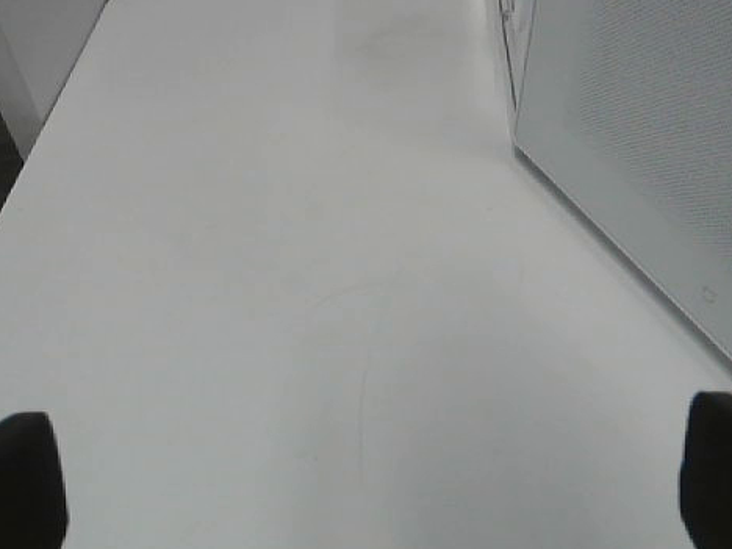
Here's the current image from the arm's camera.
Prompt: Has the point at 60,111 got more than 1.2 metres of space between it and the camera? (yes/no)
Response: No.

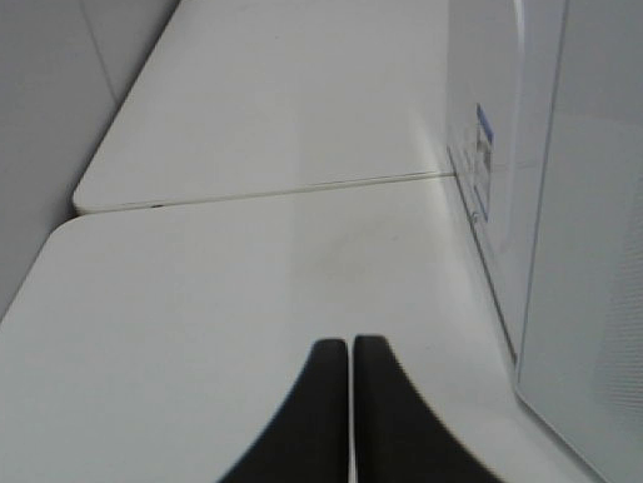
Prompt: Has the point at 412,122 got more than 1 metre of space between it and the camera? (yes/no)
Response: No.

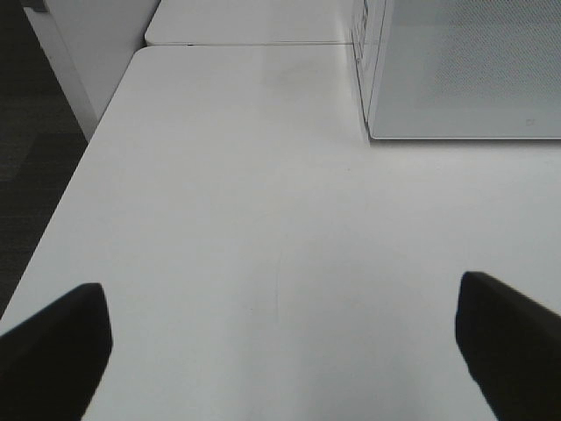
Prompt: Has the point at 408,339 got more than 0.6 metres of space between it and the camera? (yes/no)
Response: No.

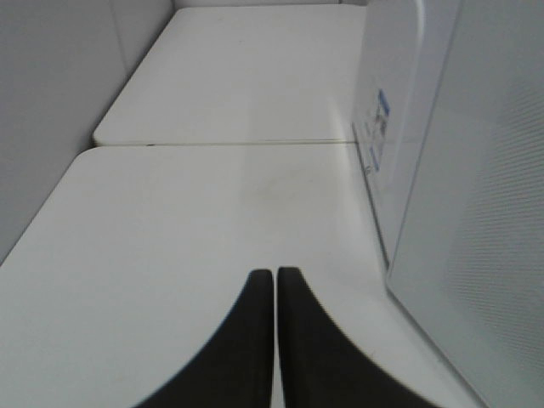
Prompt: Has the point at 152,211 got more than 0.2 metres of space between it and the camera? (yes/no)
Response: Yes.

